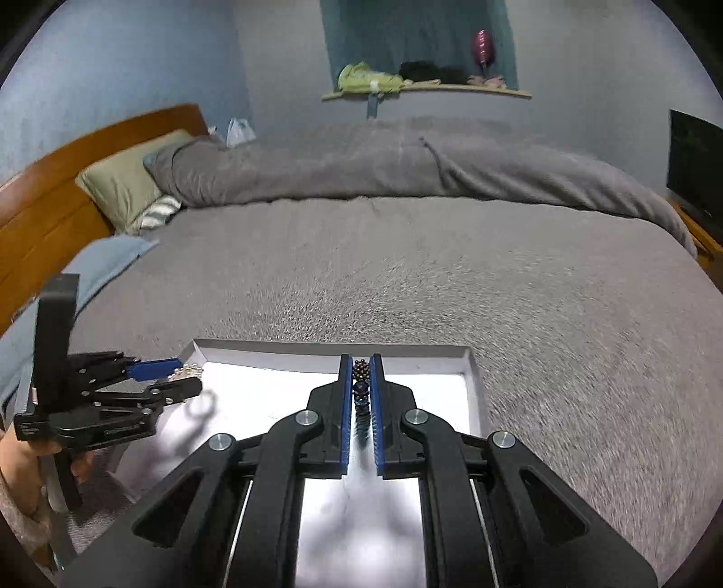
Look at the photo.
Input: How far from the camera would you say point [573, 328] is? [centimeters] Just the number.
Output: 23.3
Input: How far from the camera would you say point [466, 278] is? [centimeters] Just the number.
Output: 33.6
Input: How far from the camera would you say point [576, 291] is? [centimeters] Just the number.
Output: 27.5
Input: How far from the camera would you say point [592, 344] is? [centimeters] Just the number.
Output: 20.9
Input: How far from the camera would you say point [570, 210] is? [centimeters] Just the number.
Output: 45.5
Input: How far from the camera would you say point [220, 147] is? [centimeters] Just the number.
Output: 106.1
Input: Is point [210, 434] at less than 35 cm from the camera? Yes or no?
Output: yes
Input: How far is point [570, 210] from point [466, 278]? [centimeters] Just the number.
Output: 38.6
